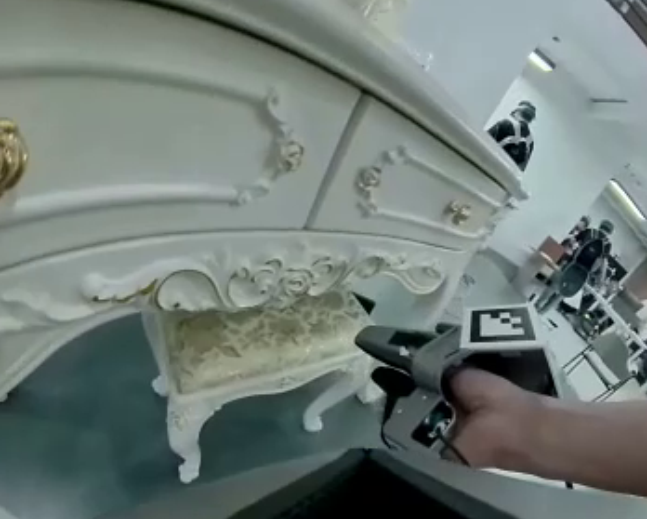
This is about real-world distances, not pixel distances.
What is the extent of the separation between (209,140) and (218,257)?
0.291 feet

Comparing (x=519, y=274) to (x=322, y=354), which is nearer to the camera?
(x=322, y=354)

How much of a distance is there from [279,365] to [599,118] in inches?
179.84

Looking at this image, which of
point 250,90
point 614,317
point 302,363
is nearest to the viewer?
point 250,90

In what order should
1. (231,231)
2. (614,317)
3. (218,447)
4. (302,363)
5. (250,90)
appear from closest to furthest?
(250,90), (231,231), (302,363), (218,447), (614,317)

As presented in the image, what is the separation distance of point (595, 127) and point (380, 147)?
464.3 centimetres

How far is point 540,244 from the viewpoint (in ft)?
11.56

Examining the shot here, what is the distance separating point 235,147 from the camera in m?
0.18

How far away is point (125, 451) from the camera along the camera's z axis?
0.48 m

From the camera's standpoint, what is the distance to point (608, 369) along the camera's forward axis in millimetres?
1520

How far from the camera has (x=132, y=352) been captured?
27.43 inches

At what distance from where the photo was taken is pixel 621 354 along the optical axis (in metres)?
1.44

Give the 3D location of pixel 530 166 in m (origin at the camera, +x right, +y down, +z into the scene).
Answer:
(2.684, -1.363, 3.111)

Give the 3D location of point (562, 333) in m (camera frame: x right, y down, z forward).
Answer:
(3.624, 1.024, 3.217)

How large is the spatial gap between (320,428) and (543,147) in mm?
4186

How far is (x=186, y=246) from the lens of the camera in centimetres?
20.3

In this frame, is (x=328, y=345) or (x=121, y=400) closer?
(x=328, y=345)

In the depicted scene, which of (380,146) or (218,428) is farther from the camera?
(218,428)

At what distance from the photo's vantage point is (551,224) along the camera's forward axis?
11.001 feet

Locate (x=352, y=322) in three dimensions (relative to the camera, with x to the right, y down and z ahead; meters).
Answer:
(0.052, 0.117, 0.506)

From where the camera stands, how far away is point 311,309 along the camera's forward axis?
19.22 inches

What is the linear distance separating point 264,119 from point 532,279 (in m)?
4.45

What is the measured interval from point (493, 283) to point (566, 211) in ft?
7.14
